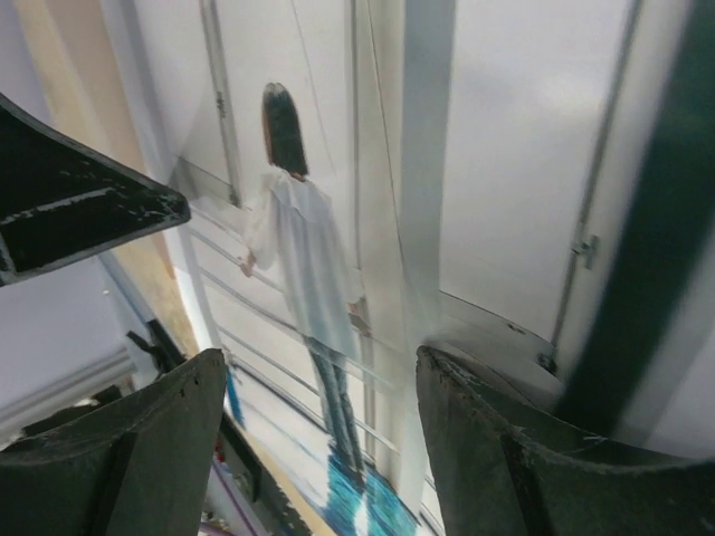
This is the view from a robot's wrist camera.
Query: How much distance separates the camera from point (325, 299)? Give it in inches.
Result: Roughly 7.2 in from the viewpoint.
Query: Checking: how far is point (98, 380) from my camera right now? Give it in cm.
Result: 72.8 cm, roughly.
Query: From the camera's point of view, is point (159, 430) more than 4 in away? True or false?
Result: false
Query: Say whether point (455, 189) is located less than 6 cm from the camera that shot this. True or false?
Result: false
